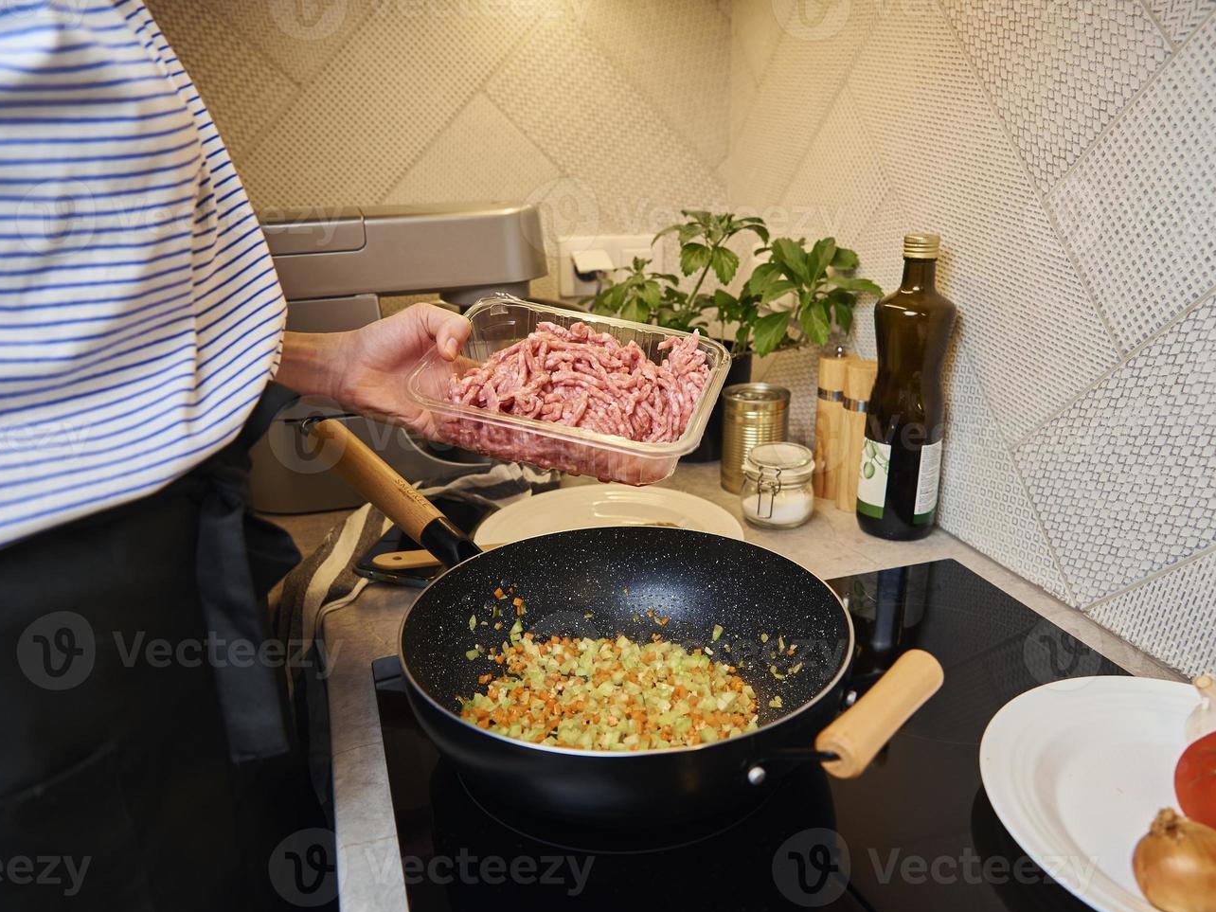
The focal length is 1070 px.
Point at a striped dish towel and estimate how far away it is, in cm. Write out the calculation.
Position in the image: (347, 586)
Edge pixels: (288, 687), (496, 464)
Span in pixels = sqrt((496 - 288)**2 + (687 - 464)**2) = 305 px
Actual span ~ 22.9 cm
Distance = focal length * actual span / span in pixels = 1070 * 22.9 / 305 = 80.3 cm
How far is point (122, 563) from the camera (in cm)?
54.3
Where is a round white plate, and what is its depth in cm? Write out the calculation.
Position in the image: (605, 511)
Edge pixels: (480, 523), (730, 514)
Span in pixels = sqrt((730 - 480)**2 + (523 - 514)**2) = 250 px
Actual span ~ 21.0 cm
Distance = focal length * actual span / span in pixels = 1070 * 21.0 / 250 = 89.9 cm
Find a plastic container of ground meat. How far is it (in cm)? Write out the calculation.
Position in the image: (555, 437)
Edge pixels: (410, 375), (705, 422)
Span in pixels = sqrt((705 - 410)**2 + (422 - 375)**2) = 299 px
Actual span ~ 18.9 cm
Distance = focal length * actual span / span in pixels = 1070 * 18.9 / 299 = 67.6 cm
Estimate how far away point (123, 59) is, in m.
0.51
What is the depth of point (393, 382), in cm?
76.8
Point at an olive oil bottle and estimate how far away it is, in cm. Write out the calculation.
Position in the image: (906, 402)
Edge pixels: (893, 538), (923, 235)
Span in pixels = sqrt((923 - 893)**2 + (538 - 235)**2) = 304 px
Actual span ~ 23.8 cm
Distance = focal length * actual span / span in pixels = 1070 * 23.8 / 304 = 83.8 cm
